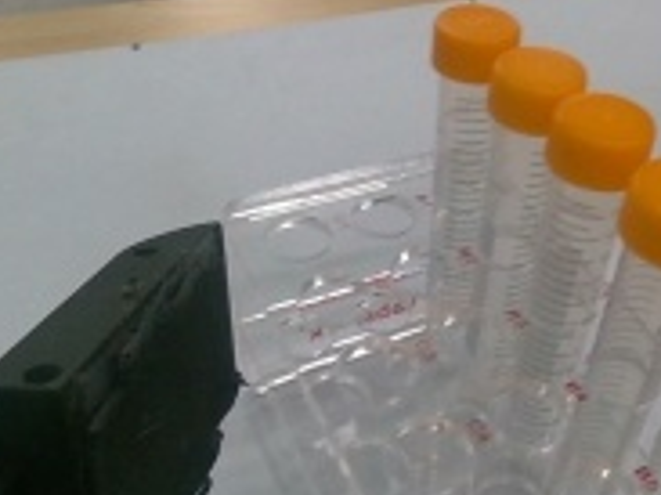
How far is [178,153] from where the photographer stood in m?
0.356

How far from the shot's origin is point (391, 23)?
0.453 meters

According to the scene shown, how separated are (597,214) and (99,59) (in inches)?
13.01

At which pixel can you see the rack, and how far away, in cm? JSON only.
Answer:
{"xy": [409, 438], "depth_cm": 23.1}

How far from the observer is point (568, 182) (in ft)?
0.490

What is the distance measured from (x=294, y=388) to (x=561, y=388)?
0.099 metres

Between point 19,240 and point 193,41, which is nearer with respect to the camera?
point 19,240

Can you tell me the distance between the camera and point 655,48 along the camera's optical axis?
43.0 cm

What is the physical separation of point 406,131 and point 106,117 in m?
0.137

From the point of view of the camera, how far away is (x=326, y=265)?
11.45 inches

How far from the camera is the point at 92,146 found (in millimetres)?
362

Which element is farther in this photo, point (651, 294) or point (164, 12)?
point (164, 12)

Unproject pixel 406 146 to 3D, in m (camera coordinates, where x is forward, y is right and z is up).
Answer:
(0.359, 0.036, 0.046)

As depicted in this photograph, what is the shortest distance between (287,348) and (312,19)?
297mm

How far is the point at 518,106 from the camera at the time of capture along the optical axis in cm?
16.0

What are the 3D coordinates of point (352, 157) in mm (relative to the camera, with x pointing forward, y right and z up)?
(353, 11, 40)

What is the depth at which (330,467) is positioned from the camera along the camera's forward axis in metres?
0.231

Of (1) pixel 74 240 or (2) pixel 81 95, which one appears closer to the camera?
(1) pixel 74 240
